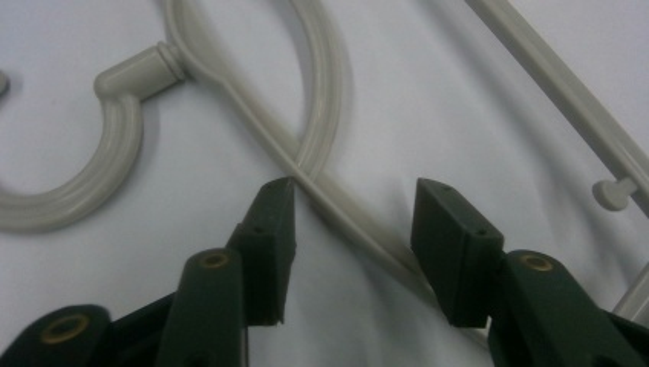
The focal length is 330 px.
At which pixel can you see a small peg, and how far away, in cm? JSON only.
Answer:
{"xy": [614, 191], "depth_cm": 11.5}

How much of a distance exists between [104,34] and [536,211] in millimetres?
169

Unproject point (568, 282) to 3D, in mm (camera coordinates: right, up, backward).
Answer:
(45, -18, -60)

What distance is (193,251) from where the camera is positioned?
107 millimetres

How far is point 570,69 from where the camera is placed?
12.9 centimetres

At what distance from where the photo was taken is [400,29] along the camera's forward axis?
130 millimetres

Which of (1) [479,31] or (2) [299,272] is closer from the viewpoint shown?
(2) [299,272]

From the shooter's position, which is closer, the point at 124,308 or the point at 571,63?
the point at 124,308

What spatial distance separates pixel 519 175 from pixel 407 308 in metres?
0.06

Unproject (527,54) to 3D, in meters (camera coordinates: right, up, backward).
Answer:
(0.080, 0.051, -0.130)

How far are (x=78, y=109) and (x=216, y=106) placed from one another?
4.7cm

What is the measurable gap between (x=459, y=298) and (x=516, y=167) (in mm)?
72

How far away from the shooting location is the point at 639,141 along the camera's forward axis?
12.5 centimetres

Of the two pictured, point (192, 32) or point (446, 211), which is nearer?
point (446, 211)

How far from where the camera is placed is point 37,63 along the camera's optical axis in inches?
4.61

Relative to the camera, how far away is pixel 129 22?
12.3 cm

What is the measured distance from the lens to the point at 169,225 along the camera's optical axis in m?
0.11

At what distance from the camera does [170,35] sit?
0.394 feet
